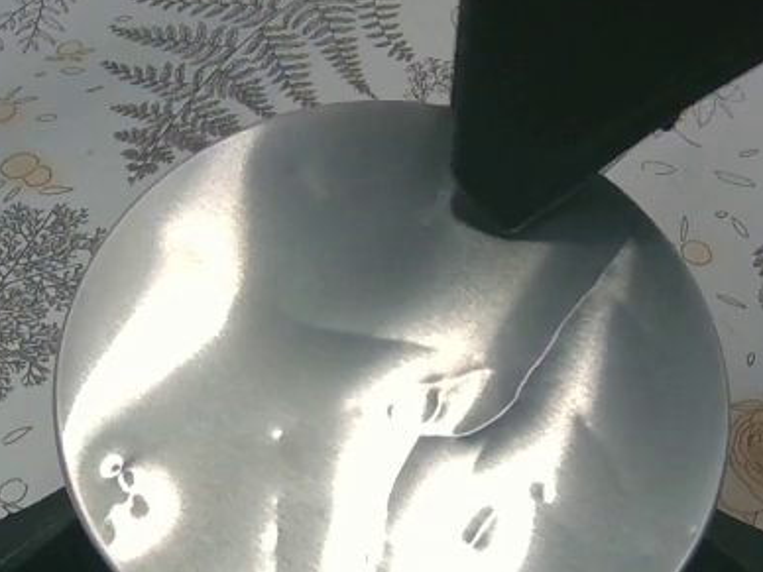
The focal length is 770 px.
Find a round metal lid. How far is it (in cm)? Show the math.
Location: (396, 455)
Opposite edges: (84, 283), (689, 552)
Span in the image = √((689 - 84)² + (552 - 283)²) = 662 px
Physical span ≈ 7.9 cm
Distance from the camera = focal length · physical span / span in the image = 770 · 7.9 / 662 = 9.2 cm
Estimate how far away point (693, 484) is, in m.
0.088
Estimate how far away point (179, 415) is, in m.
0.089
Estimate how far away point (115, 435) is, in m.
0.087
